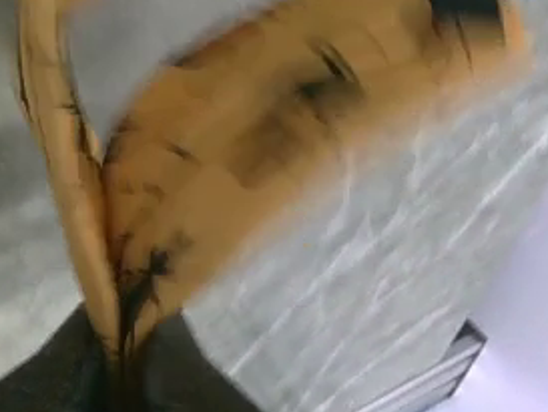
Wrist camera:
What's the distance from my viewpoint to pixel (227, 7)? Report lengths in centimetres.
approximately 19.4cm

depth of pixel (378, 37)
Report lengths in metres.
approximately 0.118m

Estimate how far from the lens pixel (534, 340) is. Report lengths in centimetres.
approximately 50.3cm

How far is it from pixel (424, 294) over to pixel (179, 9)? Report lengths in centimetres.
approximately 27.6cm

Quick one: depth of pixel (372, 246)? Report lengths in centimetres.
approximately 34.4cm

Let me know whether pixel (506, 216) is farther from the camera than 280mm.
yes

